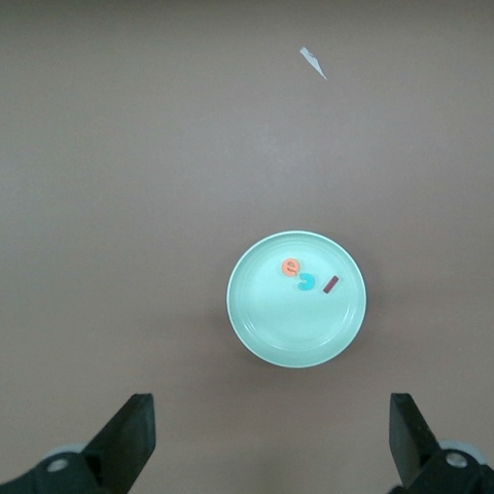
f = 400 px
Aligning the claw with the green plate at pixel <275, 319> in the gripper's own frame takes 1.0 inches to the left and 2.9 inches down.
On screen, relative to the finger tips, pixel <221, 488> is lower.
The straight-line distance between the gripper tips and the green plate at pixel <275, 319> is 16.7 inches.
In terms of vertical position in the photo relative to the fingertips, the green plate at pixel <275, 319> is further up.
